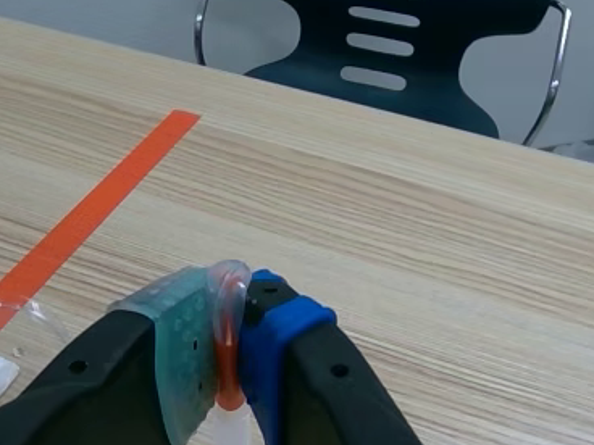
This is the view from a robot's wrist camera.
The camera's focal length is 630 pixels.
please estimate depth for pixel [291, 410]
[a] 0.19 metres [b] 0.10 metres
[b] 0.10 metres
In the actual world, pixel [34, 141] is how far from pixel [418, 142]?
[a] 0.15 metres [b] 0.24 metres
[b] 0.24 metres
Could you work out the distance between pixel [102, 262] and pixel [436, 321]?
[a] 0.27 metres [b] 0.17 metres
[b] 0.17 metres
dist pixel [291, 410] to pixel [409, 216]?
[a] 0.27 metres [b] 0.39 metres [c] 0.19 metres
[a] 0.27 metres
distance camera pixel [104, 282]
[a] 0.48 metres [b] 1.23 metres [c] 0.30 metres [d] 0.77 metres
[c] 0.30 metres
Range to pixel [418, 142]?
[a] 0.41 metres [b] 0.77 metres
[a] 0.41 metres
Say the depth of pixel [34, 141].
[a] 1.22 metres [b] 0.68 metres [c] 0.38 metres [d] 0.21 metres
[c] 0.38 metres
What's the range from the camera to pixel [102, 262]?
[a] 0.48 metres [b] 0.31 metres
[b] 0.31 metres
